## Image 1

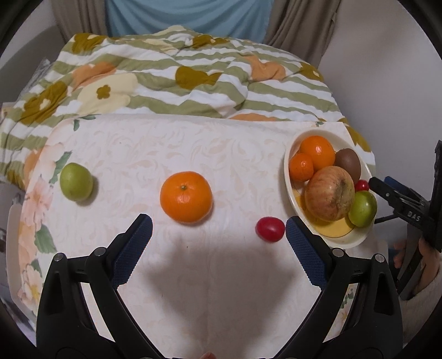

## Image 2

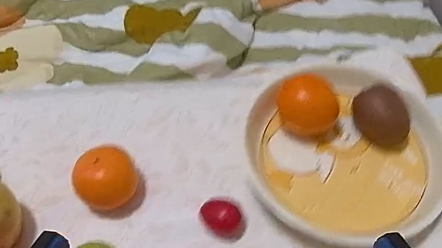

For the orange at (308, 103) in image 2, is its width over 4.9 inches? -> Nope.
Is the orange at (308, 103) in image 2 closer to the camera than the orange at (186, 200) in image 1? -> Nope.
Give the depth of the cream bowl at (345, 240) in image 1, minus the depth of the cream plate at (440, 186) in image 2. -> -3.5 inches.
